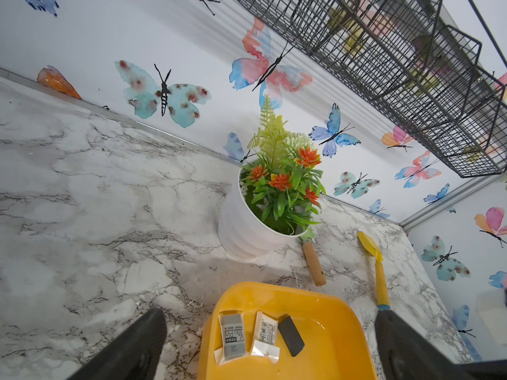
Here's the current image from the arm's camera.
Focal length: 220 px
Query: what is distance of the potted plant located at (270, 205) to the camera
Report lengths in centimeters.
Result: 29.3 centimetres
Query: how much left or right till im lined up with the potted plant
Report lengths in centimeters.
Result: right 0.3 centimetres
